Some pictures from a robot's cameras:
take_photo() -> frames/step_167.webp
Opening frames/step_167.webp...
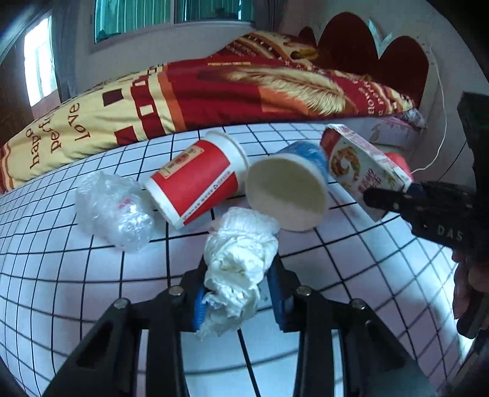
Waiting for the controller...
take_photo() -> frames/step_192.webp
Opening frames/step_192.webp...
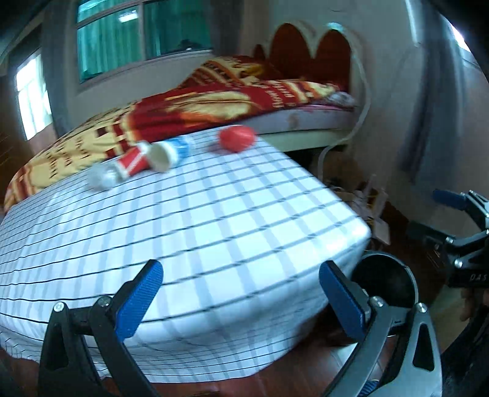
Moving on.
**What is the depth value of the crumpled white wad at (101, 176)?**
Approximately 32.3 cm.

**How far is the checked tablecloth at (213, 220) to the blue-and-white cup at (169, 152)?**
I get 18.2 cm.

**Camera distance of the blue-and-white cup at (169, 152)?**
Depth: 33.5 cm.

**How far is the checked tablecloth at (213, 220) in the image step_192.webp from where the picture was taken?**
About 24.9 cm.

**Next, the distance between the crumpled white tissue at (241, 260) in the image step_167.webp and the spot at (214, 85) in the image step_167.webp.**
The distance is about 34.6 cm.

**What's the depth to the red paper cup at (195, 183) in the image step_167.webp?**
It's 14.2 cm away.

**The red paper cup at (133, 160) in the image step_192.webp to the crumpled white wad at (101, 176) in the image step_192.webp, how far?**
Somewhere around 8.6 cm.

